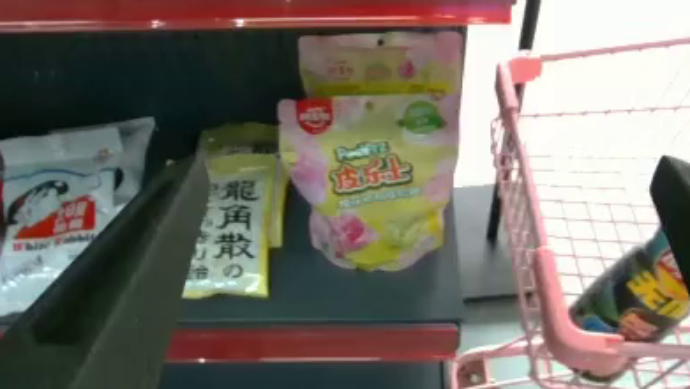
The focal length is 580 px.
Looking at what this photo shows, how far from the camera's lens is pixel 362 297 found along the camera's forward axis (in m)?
0.628

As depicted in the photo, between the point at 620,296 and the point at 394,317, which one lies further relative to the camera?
the point at 394,317

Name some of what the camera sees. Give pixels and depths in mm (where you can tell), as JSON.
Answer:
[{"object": "cart", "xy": [512, 195]}, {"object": "crisp can", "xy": [641, 292], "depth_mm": 365}]

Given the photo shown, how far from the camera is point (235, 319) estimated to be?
62.1 cm

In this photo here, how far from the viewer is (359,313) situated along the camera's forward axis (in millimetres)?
616

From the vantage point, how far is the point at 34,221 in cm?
67.5

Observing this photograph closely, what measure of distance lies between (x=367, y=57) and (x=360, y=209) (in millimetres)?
162

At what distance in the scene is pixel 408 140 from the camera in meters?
0.550

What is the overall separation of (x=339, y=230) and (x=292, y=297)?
0.310 feet

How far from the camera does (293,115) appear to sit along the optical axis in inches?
21.80

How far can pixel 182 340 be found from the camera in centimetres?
62.9

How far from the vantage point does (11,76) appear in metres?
0.753

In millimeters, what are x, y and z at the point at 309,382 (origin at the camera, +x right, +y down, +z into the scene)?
(-57, 308, 954)

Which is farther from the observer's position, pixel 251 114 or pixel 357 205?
pixel 251 114

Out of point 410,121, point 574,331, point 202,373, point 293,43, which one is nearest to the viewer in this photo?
point 574,331

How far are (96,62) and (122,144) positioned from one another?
10.4cm

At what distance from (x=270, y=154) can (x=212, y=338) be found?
236 millimetres

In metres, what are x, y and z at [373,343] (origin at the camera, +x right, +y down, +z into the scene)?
(0.031, 0.159, 0.618)
